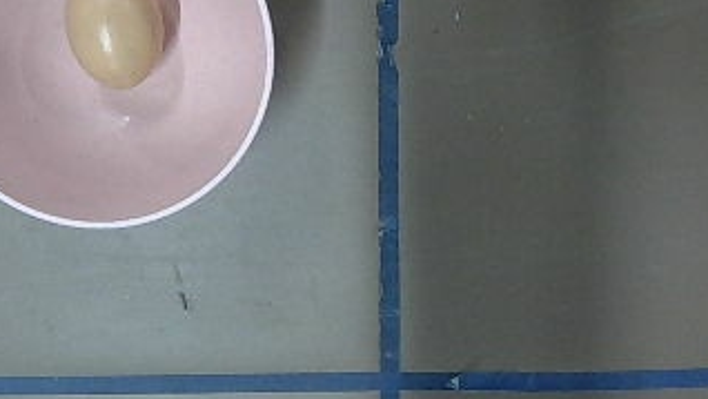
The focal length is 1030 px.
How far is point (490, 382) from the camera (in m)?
0.517
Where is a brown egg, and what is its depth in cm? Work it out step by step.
Position in the image: (114, 21)
Opposite edges: (72, 44), (157, 1)
Apparent span = √((157 − 72)² + (44 − 1)²) = 95 px
True span ≈ 4.2 cm
Depth = focal length × true span / apparent span = 1030 × 4.2 / 95 = 45.5 cm
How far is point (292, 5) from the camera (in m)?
0.488
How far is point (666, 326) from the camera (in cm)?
51.0
